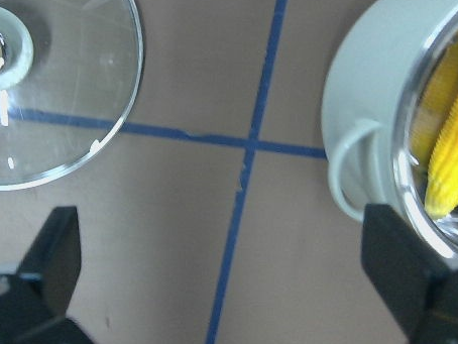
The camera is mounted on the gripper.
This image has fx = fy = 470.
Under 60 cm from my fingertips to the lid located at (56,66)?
Yep

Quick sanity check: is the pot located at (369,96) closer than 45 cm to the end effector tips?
Yep

